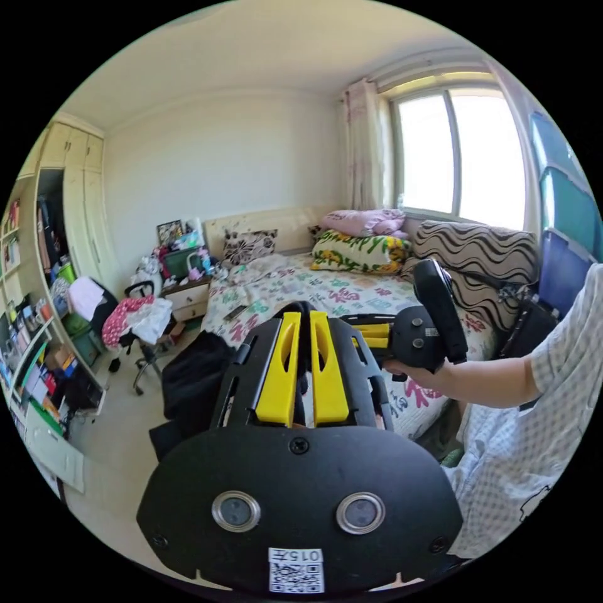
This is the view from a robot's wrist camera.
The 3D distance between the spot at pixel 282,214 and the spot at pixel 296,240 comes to 0.43 metres.
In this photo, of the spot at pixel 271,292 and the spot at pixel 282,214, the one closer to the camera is the spot at pixel 271,292.
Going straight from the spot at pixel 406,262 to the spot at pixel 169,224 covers 2.95 metres.
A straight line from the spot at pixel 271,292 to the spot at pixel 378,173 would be 1.94 metres long.
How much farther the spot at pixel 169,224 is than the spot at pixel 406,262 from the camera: 0.31 metres.
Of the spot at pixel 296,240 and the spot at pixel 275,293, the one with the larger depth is the spot at pixel 296,240.
